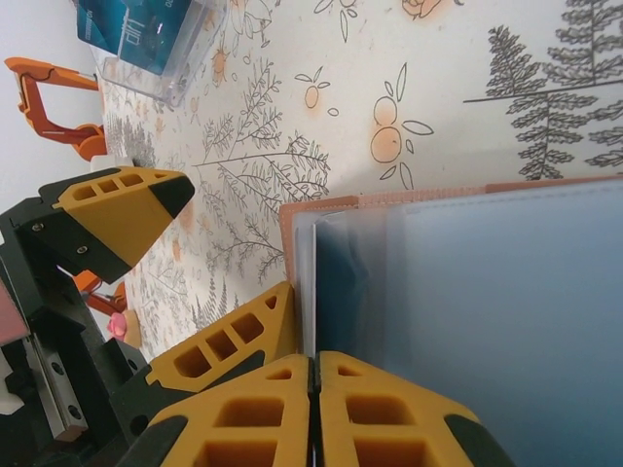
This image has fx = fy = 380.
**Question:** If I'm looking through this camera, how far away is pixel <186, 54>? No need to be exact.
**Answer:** 9 inches, roughly.

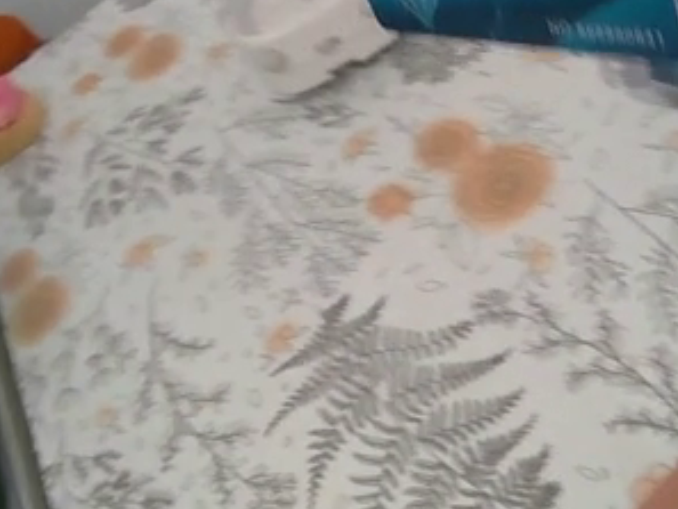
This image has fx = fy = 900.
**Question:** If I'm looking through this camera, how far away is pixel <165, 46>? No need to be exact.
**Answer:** 23 inches, roughly.

